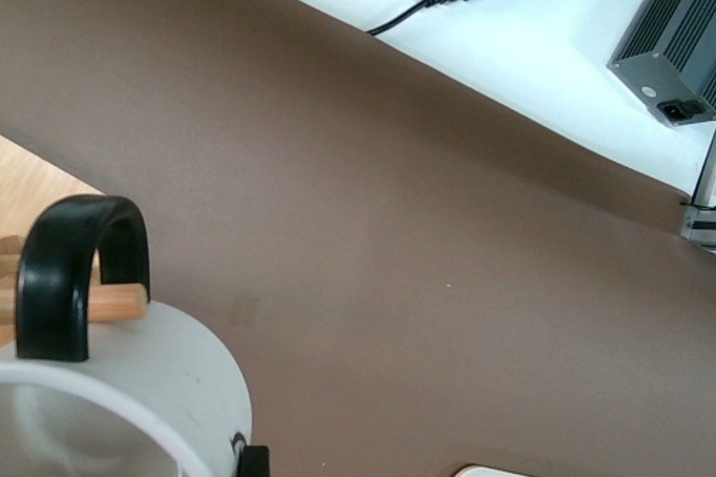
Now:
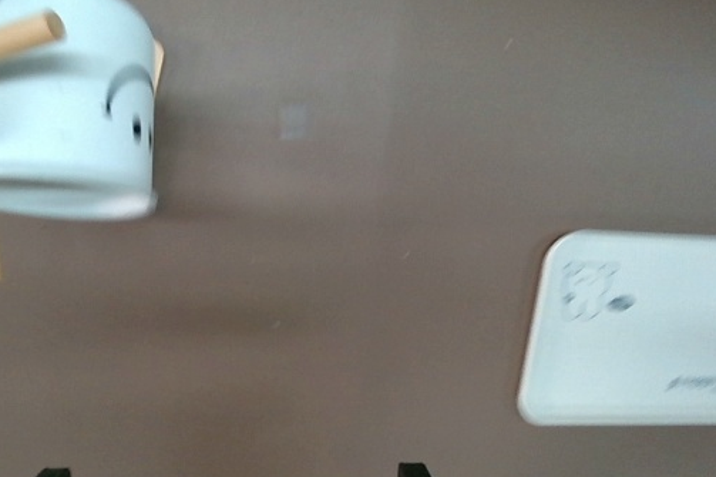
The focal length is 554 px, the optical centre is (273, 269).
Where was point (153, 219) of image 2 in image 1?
hidden
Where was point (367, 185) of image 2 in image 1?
[302, 390]
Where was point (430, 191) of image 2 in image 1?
[358, 405]
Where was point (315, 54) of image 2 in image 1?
[281, 257]
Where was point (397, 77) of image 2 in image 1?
[350, 294]
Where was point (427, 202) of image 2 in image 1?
[354, 416]
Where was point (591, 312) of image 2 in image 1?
out of view
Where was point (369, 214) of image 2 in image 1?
[298, 418]
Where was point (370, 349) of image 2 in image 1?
out of view
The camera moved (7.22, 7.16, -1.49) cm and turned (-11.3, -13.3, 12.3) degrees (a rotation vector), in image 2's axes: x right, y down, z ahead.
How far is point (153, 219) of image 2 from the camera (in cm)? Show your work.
Same point in image 1: hidden, so can't triangulate
Depth ≈ 52.1 cm
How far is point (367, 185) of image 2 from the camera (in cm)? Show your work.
Same point in image 1: (302, 390)
Lens distortion: small
With the camera's turn undone = (302, 390) rotated by (11.3, 13.3, -12.3) degrees = (447, 259)
Shift in x = 447 - 367 = 80 px
Pixels from centre = 447 - 273 = 174 px
Depth = (focal length * move right - pixels from centre * move ahead) / shift = (554 * 7.22 - 174 * (-1.49)) / 80 = (3999.88 - (-259.26)) / 80 = 4259.14 / 80 = 53.2 cm
